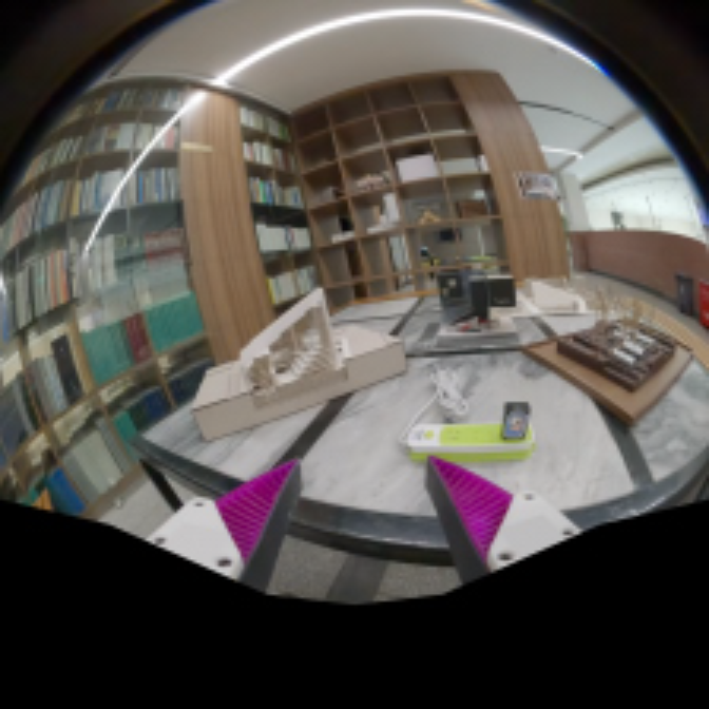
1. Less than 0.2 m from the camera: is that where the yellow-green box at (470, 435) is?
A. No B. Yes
A
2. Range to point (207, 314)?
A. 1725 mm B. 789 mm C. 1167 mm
A
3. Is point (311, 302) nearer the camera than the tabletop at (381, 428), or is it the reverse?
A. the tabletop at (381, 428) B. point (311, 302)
A
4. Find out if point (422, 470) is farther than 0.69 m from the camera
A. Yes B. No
B
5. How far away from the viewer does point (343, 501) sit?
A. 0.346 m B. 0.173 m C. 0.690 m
A
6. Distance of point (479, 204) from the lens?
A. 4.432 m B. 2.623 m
B
